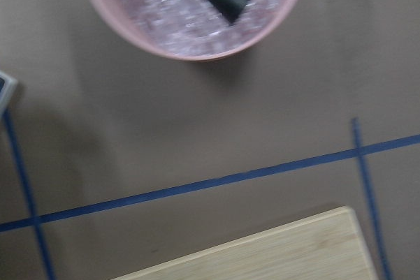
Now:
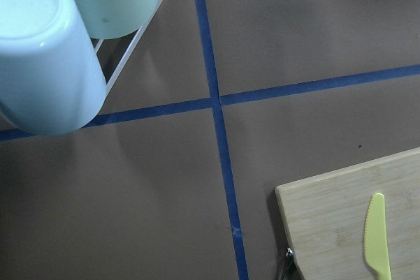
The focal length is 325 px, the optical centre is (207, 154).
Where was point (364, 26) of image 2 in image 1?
[146, 155]
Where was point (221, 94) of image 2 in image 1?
[38, 214]
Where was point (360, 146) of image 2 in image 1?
[154, 251]
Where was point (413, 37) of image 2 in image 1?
[187, 161]
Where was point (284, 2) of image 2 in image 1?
[81, 141]
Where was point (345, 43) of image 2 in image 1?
[132, 170]
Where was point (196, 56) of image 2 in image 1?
[17, 187]
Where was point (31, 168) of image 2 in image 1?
out of view
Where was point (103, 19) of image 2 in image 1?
out of view
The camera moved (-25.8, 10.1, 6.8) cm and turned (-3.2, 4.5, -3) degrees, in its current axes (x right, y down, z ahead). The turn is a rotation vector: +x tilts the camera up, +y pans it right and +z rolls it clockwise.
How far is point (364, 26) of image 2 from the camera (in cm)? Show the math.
Match in image 1: (146, 155)
Lens distortion: small
Corrected for the turn = (146, 155) rotated by (3.2, -4.5, 3) degrees = (120, 133)
Shift in x = 120 - 364 = -244 px
Pixels from centre = 120 - 207 = -87 px
Depth = (focal length * move right - pixels from centre * move ahead) / shift = (325 * (-25.8) - (-87) * 6.8) / (-244) = (-8385 - (-591.6)) / (-244) = -7793.4 / (-244) = 31.9 cm
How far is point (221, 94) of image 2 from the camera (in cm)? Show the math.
Match in image 1: (38, 214)
Lens distortion: small
Corrected for the turn = (38, 214) rotated by (3.2, -4.5, 3) degrees = (3, 188)
Shift in x = 3 - 221 = -218 px
Pixels from centre = 3 - 207 = -204 px
Depth = (focal length * move right - pixels from centre * move ahead) / shift = (325 * (-25.8) - (-204) * 6.8) / (-218) = (-8385 - (-1387.2)) / (-218) = -6997.8 / (-218) = 32.1 cm
